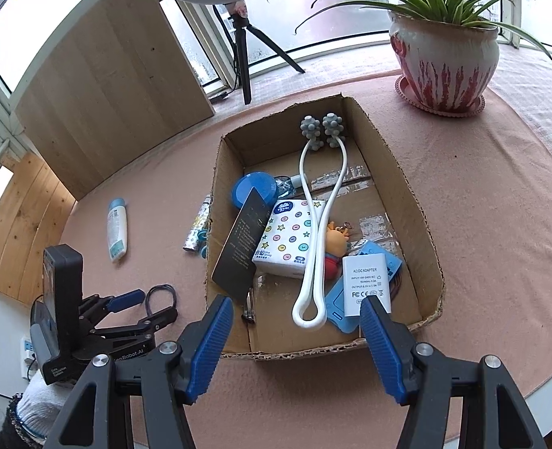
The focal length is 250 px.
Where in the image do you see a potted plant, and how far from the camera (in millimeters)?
(443,64), 197 millimeters

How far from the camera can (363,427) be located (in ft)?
0.465

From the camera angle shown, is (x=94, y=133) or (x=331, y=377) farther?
(x=94, y=133)

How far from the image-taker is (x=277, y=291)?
22.8 cm

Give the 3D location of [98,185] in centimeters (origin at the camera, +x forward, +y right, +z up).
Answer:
(58.9, -52.6, 11.9)

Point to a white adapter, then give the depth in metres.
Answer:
[364,282], 0.171 metres

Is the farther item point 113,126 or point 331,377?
point 113,126

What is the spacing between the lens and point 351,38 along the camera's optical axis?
0.482 metres

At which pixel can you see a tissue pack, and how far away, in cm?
(284, 241), 21.9 cm

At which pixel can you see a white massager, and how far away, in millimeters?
(314,237), 202 millimeters

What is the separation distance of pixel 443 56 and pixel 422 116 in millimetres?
109

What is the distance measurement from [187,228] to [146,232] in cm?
9.8

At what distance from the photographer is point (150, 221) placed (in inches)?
14.76

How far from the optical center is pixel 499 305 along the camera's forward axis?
14.4 centimetres

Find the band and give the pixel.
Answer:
(161, 289)

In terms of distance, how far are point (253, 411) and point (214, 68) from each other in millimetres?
676

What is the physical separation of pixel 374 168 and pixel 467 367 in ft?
0.732

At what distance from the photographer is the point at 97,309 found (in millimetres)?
225

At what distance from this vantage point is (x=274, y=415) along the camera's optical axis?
0.172 meters

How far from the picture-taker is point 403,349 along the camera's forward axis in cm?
6.8

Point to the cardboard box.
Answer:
(410, 213)

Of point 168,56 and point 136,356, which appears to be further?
point 168,56

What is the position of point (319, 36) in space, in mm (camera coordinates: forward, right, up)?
(485, 97, 472)
